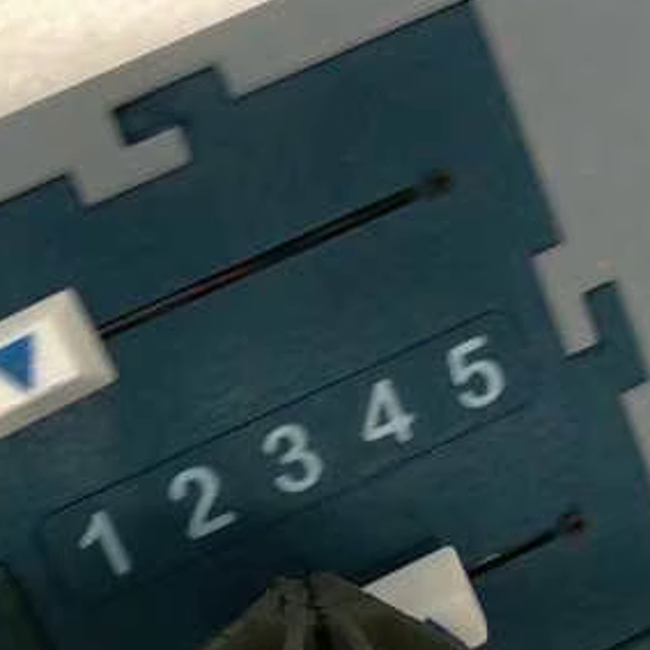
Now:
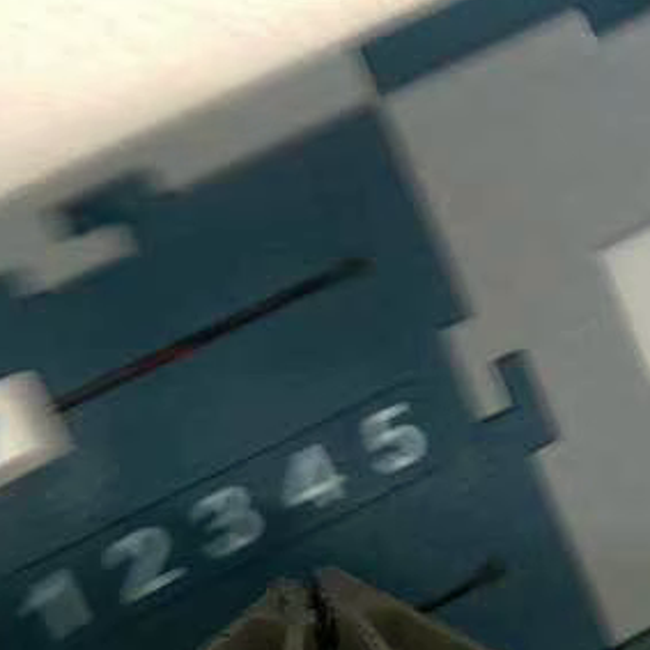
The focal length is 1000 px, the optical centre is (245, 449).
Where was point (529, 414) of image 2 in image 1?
[619, 351]
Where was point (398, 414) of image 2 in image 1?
[476, 348]
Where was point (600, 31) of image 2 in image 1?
out of view
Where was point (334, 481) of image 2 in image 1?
[401, 421]
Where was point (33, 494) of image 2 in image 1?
[72, 429]
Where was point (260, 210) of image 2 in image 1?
[334, 117]
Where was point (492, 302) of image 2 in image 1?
[583, 227]
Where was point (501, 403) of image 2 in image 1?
[589, 338]
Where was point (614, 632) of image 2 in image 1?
out of view
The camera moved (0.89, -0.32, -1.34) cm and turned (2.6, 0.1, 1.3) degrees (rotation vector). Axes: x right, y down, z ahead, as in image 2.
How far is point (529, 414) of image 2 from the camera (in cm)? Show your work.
Match in image 1: (619, 351)
Lens distortion: small
Without the rotation = (619, 351) rotated by (-2.6, -0.1, -1.3) degrees = (614, 388)
Disparity in x = 614 - 529 = 85 px
Pixels from centre = 614 - 245 = 369 px
Depth = (focal length * move right - pixels from centre * move ahead) / disparity = (1000 * 0.89 - 369 * (-1.34)) / 85 = (890 - (-494.46)) / 85 = 1384.46 / 85 = 16.3 cm
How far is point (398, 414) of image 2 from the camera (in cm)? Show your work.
Match in image 1: (476, 348)
Lens distortion: small
Without the rotation = (476, 348) rotated by (-2.6, -0.1, -1.3) degrees = (471, 389)
Disparity in x = 471 - 398 = 73 px
Pixels from centre = 471 - 245 = 226 px
Depth = (focal length * move right - pixels from centre * move ahead) / disparity = (1000 * 0.89 - 226 * (-1.34)) / 73 = (890 - (-302.84)) / 73 = 1192.84 / 73 = 16.3 cm
